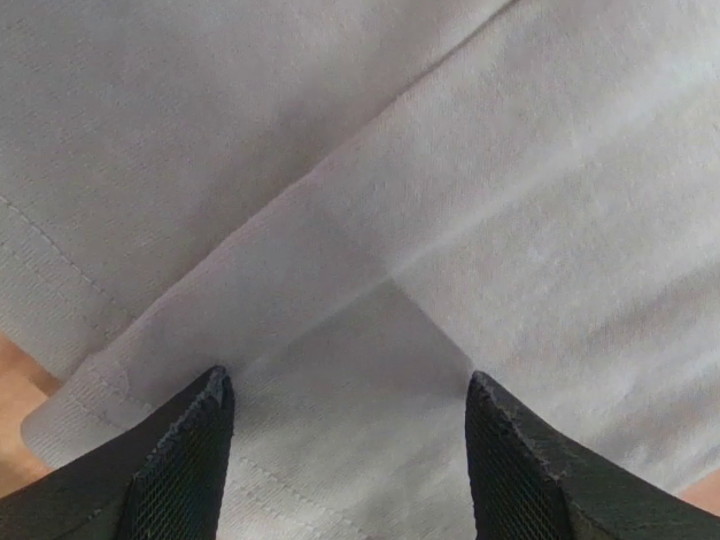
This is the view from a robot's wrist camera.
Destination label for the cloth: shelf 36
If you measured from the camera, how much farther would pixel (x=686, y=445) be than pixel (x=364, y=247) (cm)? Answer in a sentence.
The camera's distance to pixel (x=686, y=445) is greater than its distance to pixel (x=364, y=247) by 3.0 cm.
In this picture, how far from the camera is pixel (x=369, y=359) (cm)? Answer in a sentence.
The scene depth at pixel (x=369, y=359) is 15.0 cm.
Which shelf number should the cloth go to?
shelf 36
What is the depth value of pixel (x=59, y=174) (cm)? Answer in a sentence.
Looking through the camera, pixel (x=59, y=174) is about 12.8 cm away.
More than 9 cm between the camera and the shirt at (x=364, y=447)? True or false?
true
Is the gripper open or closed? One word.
open
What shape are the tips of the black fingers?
tapered with rounded ends
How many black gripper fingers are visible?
two
